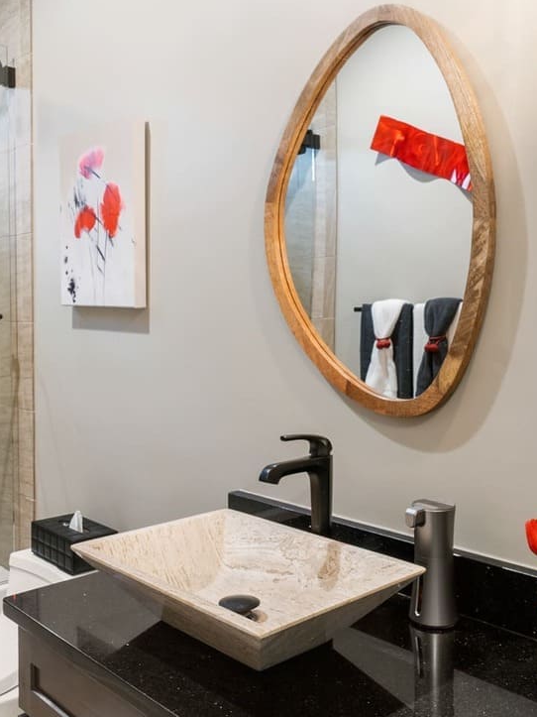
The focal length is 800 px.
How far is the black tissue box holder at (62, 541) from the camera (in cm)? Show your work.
Opposite edges: (31, 538), (89, 570)
Real span ≈ 19.1 cm
Apparent span = √((89 − 31)² + (570 − 538)²) = 66 px
Depth = focal length × real span / apparent span = 800 × 19.1 / 66 = 231.5 cm
